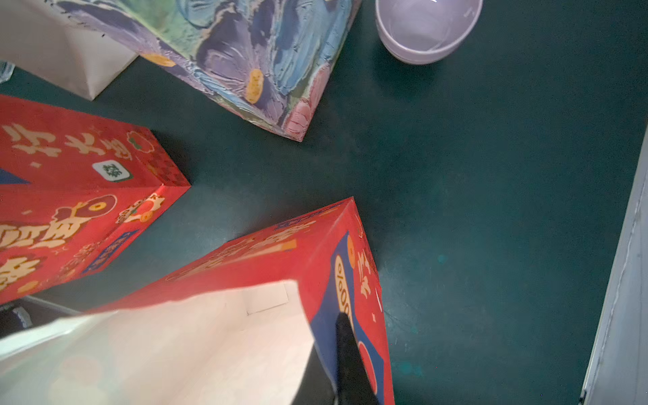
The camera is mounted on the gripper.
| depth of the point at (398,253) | 32.1 cm. |
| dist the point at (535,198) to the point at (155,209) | 53.2 cm. |
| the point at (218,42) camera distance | 13.7 cm. |
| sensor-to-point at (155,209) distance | 33.6 cm. |
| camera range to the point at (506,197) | 30.5 cm. |
